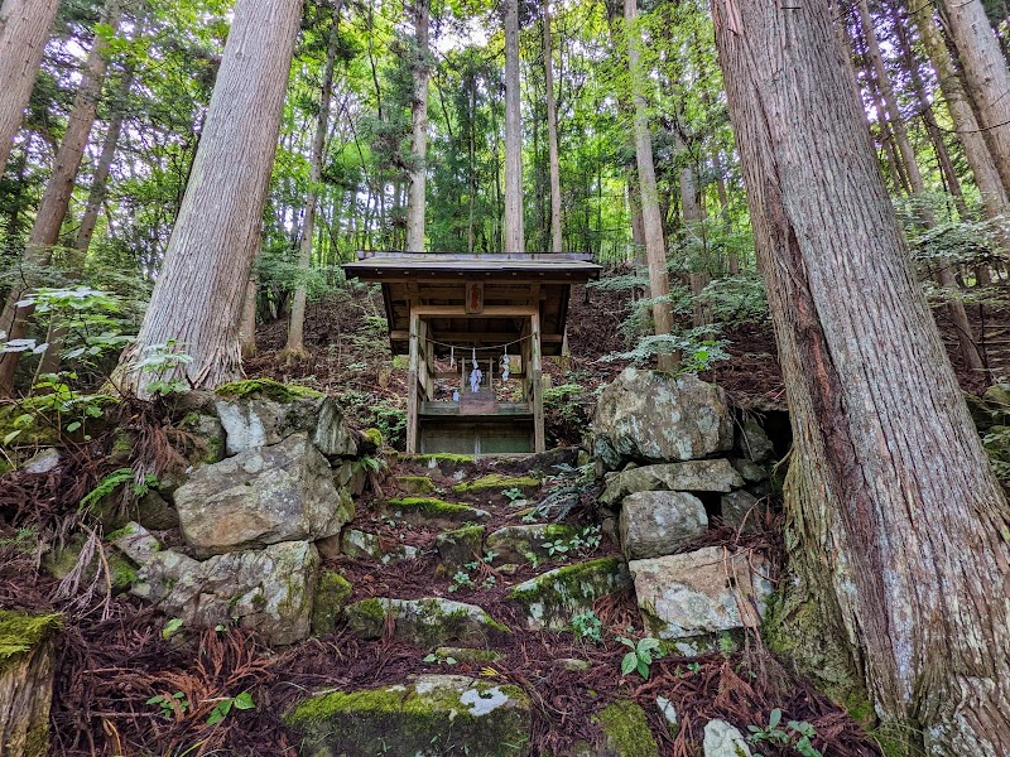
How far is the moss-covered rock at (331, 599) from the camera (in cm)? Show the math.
Edge pixels: (337, 573), (320, 636)
Physical size: about 37.3 cm
Size in pixels = sqrt((337 - 320)^2 + (636 - 573)^2) = 65 px
Focal length: about 440 px
Depth = focal length * physical size / size in pixels = 440 * 37.3 / 65 = 252.5 cm
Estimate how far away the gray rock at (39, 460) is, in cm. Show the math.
Edge pixels: (23, 472), (58, 450)
Physical size: about 22.2 cm
Size in pixels = sqrt((58 - 23)^2 + (472 - 450)^2) = 41 px
Depth = focal length * physical size / size in pixels = 440 * 22.2 / 41 = 238.2 cm
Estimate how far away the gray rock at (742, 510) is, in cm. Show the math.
Edge pixels: (740, 490), (740, 531)
Physical size: about 27.2 cm
Size in pixels = 531 - 490 = 41 px
Depth = focal length * physical size / size in pixels = 440 * 27.2 / 41 = 291.9 cm
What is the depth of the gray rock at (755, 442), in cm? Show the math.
Edge pixels: (743, 418), (769, 458)
Physical size: about 34.1 cm
Size in pixels = sqrt((769 - 743)^2 + (458 - 418)^2) = 48 px
Depth = focal length * physical size / size in pixels = 440 * 34.1 / 48 = 312.6 cm
